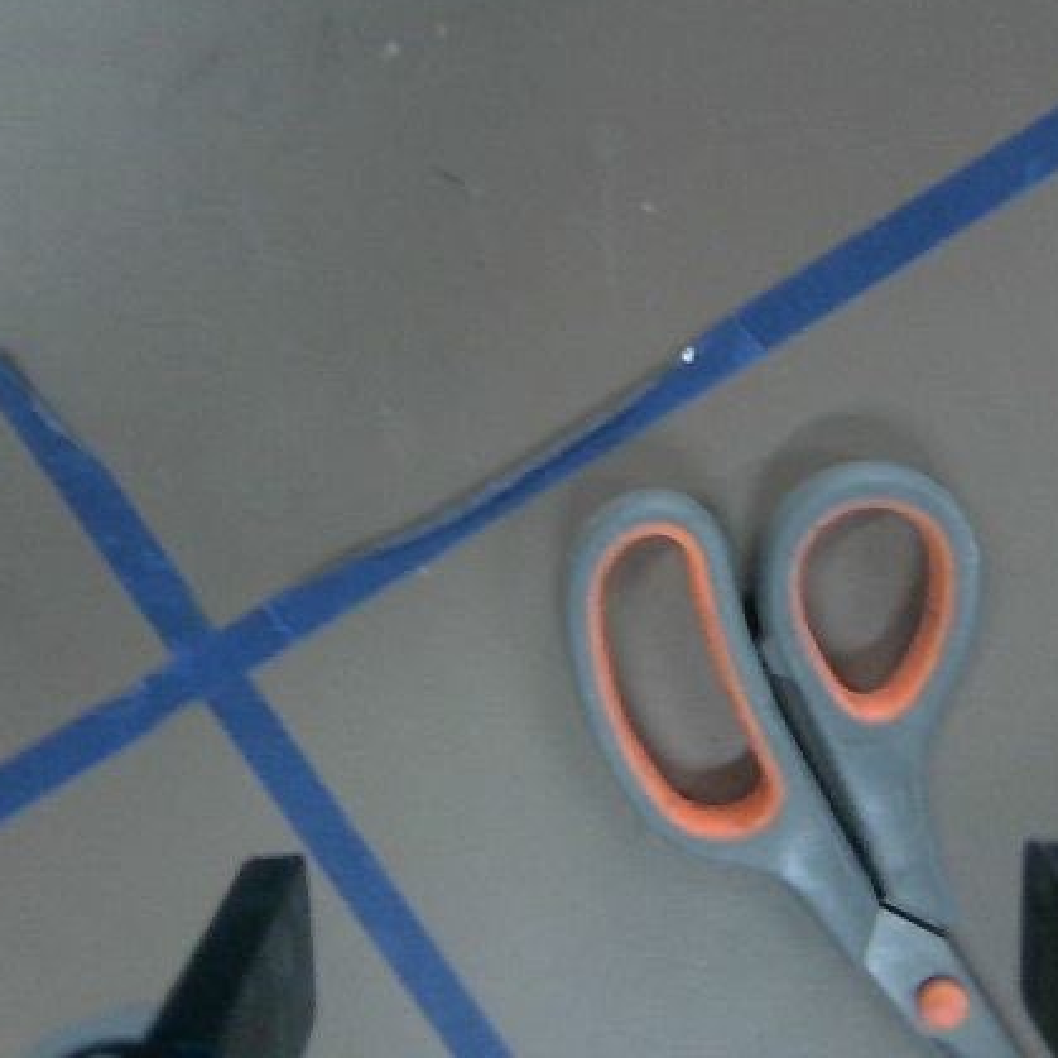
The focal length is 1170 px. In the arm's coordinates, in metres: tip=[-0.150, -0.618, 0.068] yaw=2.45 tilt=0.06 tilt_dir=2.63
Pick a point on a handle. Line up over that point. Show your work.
Handle: pixel (864, 741)
Where the gripper would land: (618, 728)
Offset right in the image ~ 0.046 m
Offset up in the image ~ -0.002 m
Image right, in the arm's axes = (cos(yaw), sin(yaw)) = (cos(2.45), sin(2.45)) = (-0.770, 0.638)
Image up, in the arm's axes = (-sin(yaw), cos(yaw)) = (-0.638, -0.770)
Move = offset right * image right + offset up * image up = 0.046 * (-0.770, 0.638) + (-0.002) * (-0.638, -0.770) = (-0.034, 0.031) m
New position = tip + move = (-0.150, -0.618) + (-0.034, 0.031) = (-0.184, -0.587) m
Distance to move = sqrt((-0.034)**2 + 0.031**2) = 0.046 m
Already lined up (within 0.02 m)? 0.046 >= 0.02, so no
